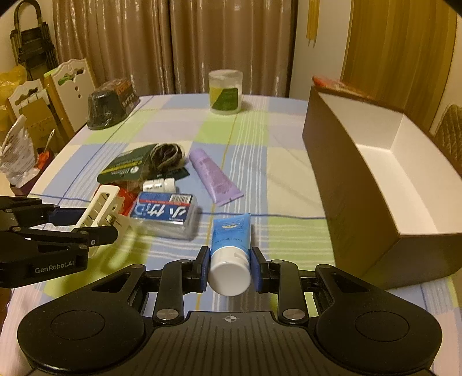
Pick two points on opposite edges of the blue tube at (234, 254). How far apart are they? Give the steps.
Physical size: about 2.4 cm
Opposite edges: (211, 254), (249, 255)
Size in pixels = sqrt((249 - 211)^2 + (255 - 254)^2) = 38 px
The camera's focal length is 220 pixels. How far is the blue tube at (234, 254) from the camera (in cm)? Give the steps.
Distance = focal length * physical size / size in pixels = 220 * 2.4 / 38 = 13.9 cm
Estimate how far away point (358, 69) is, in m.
0.509
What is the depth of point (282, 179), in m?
0.339
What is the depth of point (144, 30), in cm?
104.4
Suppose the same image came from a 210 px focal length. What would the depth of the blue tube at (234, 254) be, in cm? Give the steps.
Distance = focal length * physical size / size in pixels = 210 * 2.4 / 38 = 13.3 cm
